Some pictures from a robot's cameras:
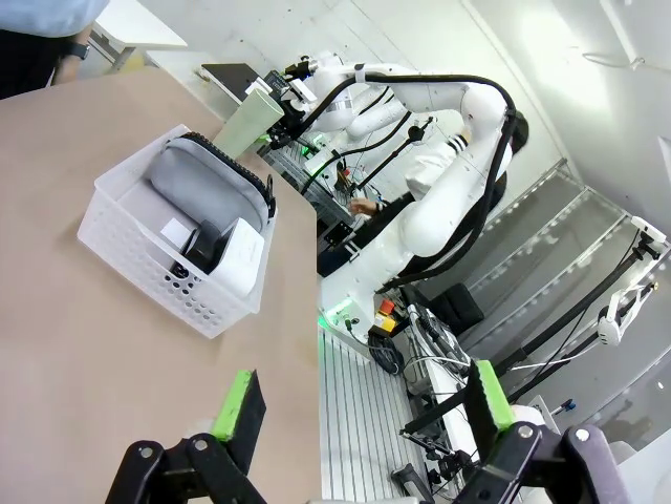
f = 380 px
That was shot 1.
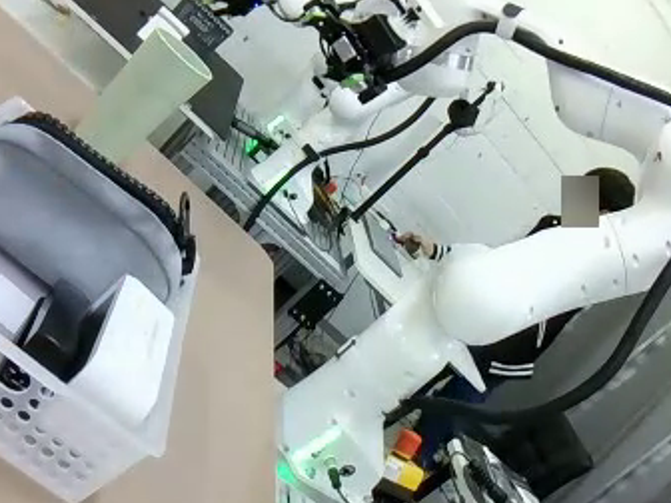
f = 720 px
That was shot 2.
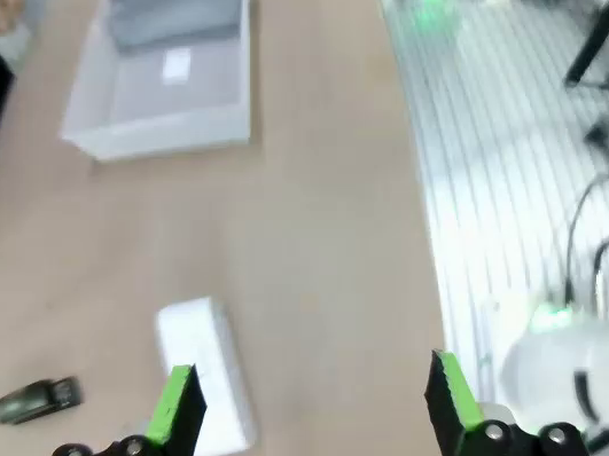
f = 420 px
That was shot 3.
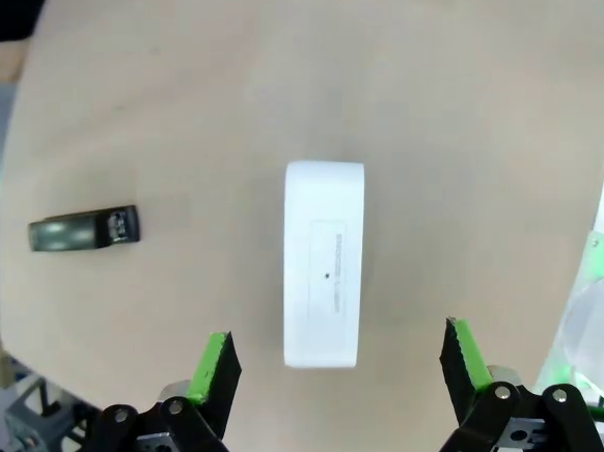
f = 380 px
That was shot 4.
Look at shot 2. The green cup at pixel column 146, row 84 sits 81.7 cm from the camera.
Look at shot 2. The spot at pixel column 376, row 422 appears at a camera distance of 100.9 cm.
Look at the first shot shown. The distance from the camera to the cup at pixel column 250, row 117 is 79.1 cm.
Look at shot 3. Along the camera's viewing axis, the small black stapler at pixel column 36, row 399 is 33.0 cm out.
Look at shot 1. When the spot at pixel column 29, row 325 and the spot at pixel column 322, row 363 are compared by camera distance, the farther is the spot at pixel column 322, row 363.
